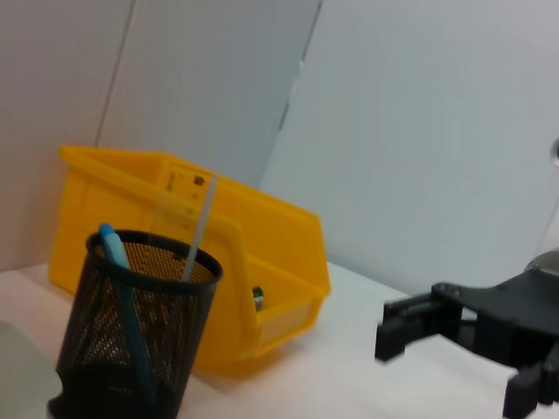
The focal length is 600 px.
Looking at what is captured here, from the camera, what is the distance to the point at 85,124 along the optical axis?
0.552 meters

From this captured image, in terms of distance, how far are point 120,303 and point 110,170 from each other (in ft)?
0.570

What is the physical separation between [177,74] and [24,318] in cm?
30.6

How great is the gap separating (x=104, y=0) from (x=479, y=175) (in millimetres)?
540

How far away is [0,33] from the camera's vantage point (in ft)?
1.431

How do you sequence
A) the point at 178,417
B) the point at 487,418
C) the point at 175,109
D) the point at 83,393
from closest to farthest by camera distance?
the point at 83,393, the point at 178,417, the point at 487,418, the point at 175,109

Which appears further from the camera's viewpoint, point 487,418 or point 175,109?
point 175,109

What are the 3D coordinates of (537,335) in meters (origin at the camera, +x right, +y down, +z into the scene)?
(0.135, 0.066, 0.322)

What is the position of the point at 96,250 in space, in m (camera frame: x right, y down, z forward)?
(-0.109, 0.025, 0.362)

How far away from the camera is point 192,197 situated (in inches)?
14.41

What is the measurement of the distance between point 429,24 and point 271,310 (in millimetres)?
554

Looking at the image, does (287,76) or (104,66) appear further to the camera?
(287,76)

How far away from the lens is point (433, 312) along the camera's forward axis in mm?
362

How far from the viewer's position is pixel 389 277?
883 millimetres

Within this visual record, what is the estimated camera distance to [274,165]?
0.943 meters

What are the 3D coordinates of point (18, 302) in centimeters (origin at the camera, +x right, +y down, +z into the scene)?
(-20.8, 7.4, 48.3)

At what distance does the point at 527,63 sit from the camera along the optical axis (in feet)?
2.620

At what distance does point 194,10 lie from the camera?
633 millimetres

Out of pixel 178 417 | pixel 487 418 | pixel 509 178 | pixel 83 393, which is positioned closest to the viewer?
pixel 83 393

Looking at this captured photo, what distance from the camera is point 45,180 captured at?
1.740 feet

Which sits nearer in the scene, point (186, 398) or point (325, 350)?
point (186, 398)

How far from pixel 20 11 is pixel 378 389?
41.8cm

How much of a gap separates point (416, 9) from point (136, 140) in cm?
45.6
